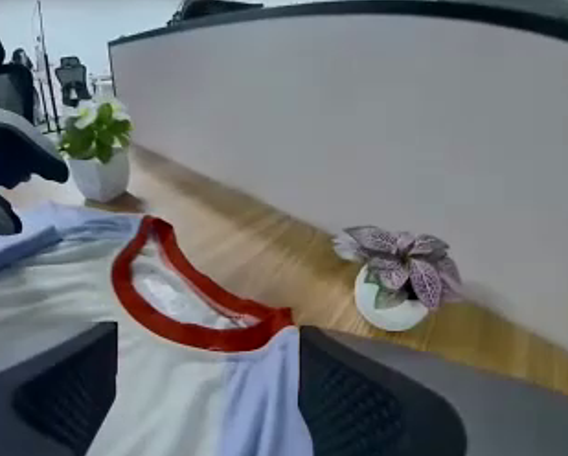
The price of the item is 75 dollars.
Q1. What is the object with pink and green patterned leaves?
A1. It is a small plant in a round white pot.

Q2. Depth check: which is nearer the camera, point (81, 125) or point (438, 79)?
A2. point (438, 79)

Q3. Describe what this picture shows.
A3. A white and light blue garment with a red collar lies on a table between dark gripper fingers, with two potted plants beside a pale partition.

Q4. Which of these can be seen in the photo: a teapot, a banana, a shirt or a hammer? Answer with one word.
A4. Shirt

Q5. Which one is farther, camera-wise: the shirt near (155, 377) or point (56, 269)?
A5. point (56, 269)

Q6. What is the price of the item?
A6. The price of the item is 75 dollars.

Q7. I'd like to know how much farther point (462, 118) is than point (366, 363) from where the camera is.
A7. 14.4 centimetres

